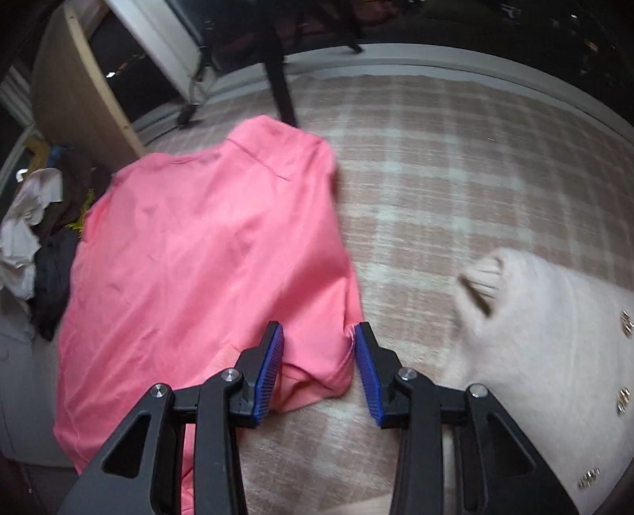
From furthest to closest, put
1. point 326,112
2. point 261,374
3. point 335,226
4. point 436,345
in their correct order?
point 326,112 → point 335,226 → point 436,345 → point 261,374

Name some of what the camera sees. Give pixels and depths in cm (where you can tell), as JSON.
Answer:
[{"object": "pink shirt", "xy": [205, 253]}, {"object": "tripod stand", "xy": [277, 70], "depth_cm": 17.4}, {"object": "plaid blanket", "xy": [457, 165], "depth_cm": 15.2}, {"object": "cream knit cardigan", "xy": [556, 337]}, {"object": "wooden cabinet panel", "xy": [74, 90]}]

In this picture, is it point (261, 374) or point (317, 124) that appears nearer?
point (261, 374)

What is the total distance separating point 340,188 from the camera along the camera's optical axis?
17.2 centimetres

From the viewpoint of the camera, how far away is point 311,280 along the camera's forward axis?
0.15 m

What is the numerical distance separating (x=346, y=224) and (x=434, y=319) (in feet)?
0.27

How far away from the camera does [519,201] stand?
0.13 m

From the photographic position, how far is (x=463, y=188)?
0.475 ft

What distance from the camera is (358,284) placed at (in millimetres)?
144

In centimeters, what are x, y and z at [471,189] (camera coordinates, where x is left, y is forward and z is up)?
(-10.8, 14.3, 4.8)

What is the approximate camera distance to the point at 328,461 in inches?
4.30

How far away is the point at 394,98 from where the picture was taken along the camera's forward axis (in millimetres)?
198

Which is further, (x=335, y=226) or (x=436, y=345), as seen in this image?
(x=335, y=226)

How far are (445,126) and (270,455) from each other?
0.922 ft

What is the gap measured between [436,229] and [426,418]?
113 millimetres

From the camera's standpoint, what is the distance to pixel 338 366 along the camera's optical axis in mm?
124

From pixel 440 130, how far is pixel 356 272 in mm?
143

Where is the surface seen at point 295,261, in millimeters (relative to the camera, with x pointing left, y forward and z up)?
(13, 147, -2)
